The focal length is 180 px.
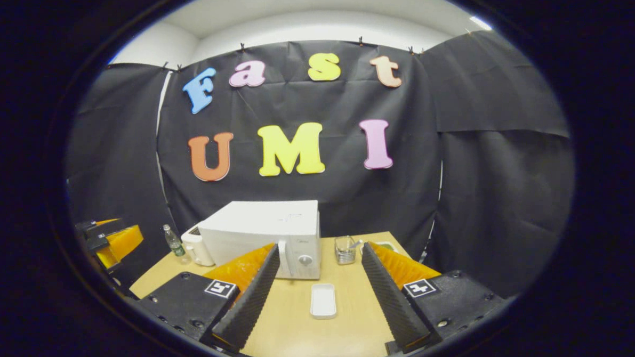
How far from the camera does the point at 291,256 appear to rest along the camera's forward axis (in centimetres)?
47.8

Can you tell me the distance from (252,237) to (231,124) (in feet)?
2.374

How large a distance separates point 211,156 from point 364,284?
105.3 centimetres

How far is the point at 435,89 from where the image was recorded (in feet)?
2.359

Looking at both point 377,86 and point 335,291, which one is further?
point 377,86

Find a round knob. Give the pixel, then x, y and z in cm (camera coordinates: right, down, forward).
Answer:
(305,261), at (-3.6, 29.7, 47.7)

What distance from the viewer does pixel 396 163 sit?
0.883 metres

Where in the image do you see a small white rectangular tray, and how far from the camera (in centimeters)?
(323,300), 39.0 centimeters

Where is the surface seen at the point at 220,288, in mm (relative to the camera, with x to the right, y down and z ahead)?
(-51, 66, 59)

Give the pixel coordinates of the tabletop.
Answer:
[345,324]

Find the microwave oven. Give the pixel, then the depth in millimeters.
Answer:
(262, 234), 468 millimeters

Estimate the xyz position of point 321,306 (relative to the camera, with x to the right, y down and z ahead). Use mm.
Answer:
(12, 430, 363)

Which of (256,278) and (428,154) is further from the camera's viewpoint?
(428,154)

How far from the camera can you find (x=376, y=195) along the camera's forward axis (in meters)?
0.917

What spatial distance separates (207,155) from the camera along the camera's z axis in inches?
33.83

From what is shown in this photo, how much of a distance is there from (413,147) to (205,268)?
1263mm

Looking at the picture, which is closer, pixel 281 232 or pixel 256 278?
pixel 256 278

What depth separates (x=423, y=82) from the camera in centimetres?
76.0

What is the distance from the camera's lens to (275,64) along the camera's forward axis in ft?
2.626

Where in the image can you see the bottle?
(173, 242)

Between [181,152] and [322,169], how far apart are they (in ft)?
3.053

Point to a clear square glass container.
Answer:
[345,250]

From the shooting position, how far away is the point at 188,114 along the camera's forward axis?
0.796 meters
